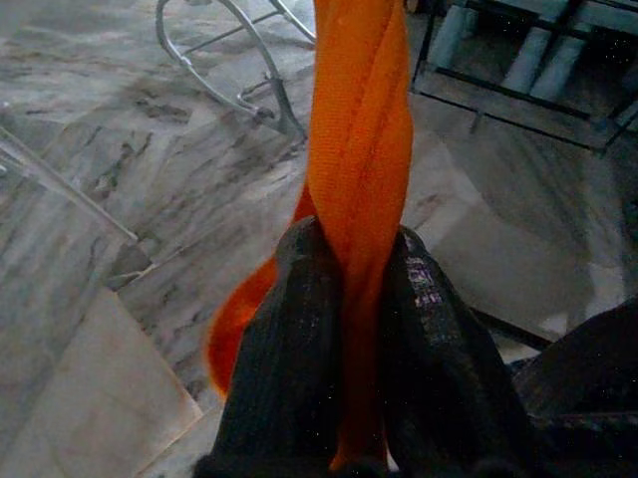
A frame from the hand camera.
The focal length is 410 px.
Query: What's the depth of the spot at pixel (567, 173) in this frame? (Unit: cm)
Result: I'd say 105.5 centimetres.
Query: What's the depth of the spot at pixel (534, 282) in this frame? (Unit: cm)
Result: I'd say 87.2 centimetres.
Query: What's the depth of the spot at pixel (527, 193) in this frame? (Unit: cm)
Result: I'd say 100.8 centimetres.
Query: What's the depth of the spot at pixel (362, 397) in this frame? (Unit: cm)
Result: I'd say 7.3 centimetres.
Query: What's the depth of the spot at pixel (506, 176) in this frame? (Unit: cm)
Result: I'd say 103.6 centimetres.
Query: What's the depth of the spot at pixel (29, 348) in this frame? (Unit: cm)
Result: I'd say 74.3 centimetres.
